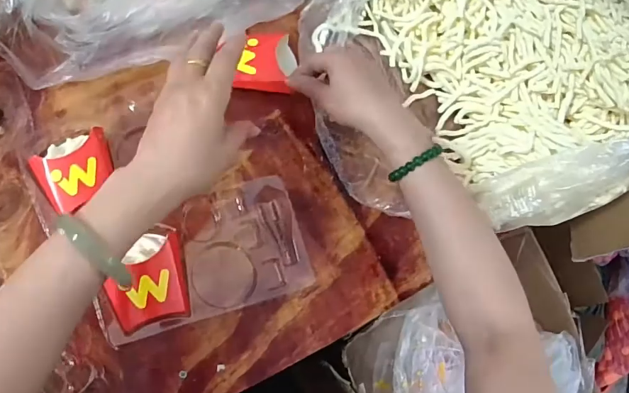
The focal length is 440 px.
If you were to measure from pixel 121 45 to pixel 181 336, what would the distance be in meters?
0.297

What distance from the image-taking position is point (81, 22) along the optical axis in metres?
0.374

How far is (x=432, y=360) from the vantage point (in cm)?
68.6

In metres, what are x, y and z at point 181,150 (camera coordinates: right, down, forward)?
(-0.087, -0.032, 0.280)

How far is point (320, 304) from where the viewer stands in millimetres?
416

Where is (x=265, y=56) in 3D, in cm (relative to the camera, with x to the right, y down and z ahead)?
(-4.6, -15.0, 44.8)

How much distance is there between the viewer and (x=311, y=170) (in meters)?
0.453

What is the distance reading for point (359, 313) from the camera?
0.423 metres

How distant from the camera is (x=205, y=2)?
448 mm

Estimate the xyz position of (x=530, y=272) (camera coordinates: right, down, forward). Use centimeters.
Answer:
(42.7, 12.3, 76.7)

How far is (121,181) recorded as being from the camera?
275 mm

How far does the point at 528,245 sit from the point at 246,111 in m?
0.592

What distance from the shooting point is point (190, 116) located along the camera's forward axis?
0.284 metres

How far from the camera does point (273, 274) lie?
1.294 ft
